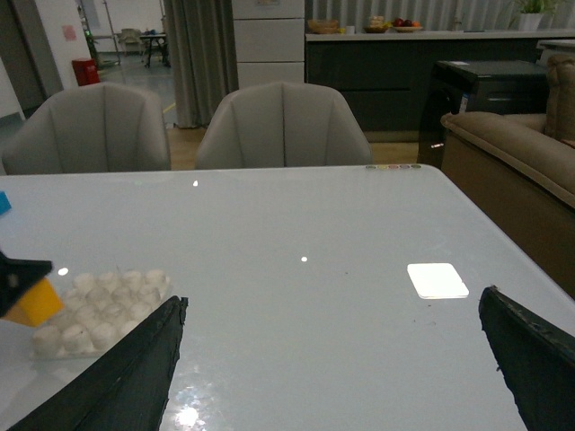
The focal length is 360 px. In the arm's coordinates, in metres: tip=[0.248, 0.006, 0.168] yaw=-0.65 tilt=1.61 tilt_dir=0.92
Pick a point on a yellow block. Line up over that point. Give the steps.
Yellow block: at (35, 304)
Spot straight below the gripper: below the image
Gap right in the image ≈ -0.256 m
Gap up in the image ≈ 0.183 m
Image right, in the arm's axes = (cos(yaw), sin(yaw)) = (cos(-0.65), sin(-0.65)) = (0.796, -0.605)
Image up, in the arm's axes = (-sin(yaw), cos(yaw)) = (0.605, 0.796)
Move = gap right × image right + gap up × image up = -0.256 × (0.796, -0.605) + 0.183 × (0.605, 0.796) = (-0.093, 0.301) m
New position = tip + move = (0.248, 0.006) + (-0.093, 0.301) = (0.155, 0.307) m
Distance to move = √((-0.093)² + 0.301²) = 0.315 m
Lined up already (within 0.02 m)? 0.315 ≥ 0.02, so no
